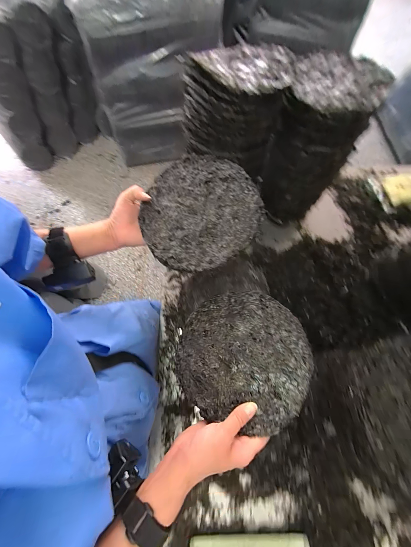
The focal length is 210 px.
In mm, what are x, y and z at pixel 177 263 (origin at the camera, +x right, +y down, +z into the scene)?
(-43, -15, 330)

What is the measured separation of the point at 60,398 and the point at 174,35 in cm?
188.3

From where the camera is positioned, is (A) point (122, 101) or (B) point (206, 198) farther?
(A) point (122, 101)

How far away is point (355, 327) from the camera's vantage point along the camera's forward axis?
0.560 metres

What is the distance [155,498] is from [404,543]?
21.78 inches

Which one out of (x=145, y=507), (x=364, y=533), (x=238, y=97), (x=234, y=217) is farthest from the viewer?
(x=364, y=533)

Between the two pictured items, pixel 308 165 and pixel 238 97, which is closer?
pixel 238 97

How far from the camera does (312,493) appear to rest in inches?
17.80

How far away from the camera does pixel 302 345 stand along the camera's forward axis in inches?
12.23

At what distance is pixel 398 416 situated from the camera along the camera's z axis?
0.850 feet

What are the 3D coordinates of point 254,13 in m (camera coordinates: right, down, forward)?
(0.353, -1.865, 1.536)

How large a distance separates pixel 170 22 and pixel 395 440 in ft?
6.157

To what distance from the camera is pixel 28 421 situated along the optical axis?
0.463 feet

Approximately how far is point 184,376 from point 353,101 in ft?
1.937

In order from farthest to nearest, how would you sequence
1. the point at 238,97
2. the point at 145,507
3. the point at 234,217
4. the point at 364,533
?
the point at 364,533
the point at 238,97
the point at 234,217
the point at 145,507

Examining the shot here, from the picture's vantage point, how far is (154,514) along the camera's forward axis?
22.0 centimetres

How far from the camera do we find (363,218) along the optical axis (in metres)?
0.697

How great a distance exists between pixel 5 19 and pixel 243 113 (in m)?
1.921

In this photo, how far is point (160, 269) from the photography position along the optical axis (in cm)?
150.1

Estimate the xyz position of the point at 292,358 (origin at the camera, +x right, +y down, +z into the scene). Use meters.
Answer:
(0.126, 0.122, 0.307)

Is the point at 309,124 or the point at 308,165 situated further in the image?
the point at 308,165

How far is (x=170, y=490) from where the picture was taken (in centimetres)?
22.8

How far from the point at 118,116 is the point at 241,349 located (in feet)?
6.516
